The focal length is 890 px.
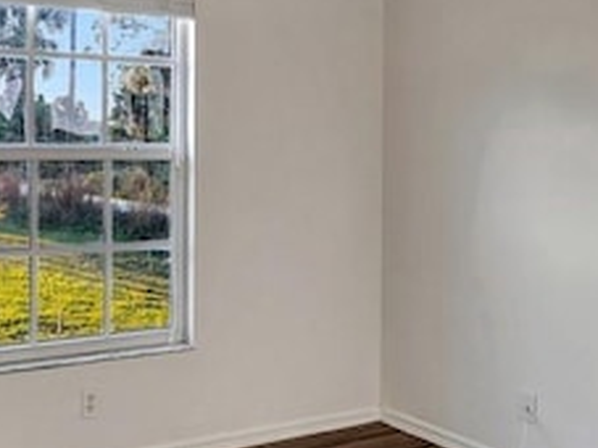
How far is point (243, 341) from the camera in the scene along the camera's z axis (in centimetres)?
388

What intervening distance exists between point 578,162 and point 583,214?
0.64ft

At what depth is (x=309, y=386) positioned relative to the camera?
4.10m

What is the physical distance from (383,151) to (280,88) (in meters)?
0.63

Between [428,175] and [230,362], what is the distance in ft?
3.93

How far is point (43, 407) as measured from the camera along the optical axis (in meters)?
3.37

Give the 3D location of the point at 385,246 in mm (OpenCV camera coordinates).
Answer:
(396, 103, 4256)

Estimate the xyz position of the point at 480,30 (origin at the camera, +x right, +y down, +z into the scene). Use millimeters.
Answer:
(735, -798, 3751)

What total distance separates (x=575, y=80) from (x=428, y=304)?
1.19 m

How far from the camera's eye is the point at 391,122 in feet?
13.8

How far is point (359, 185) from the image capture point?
4.20m

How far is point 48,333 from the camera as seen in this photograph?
3511mm

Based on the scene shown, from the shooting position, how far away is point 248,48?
380 centimetres

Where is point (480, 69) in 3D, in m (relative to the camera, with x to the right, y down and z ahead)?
(0.74, -0.64, 3.76)

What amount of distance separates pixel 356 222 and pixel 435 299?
1.66ft

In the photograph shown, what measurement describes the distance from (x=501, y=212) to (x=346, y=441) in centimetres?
122

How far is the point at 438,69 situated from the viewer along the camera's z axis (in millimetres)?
3951

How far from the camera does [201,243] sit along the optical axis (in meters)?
3.74
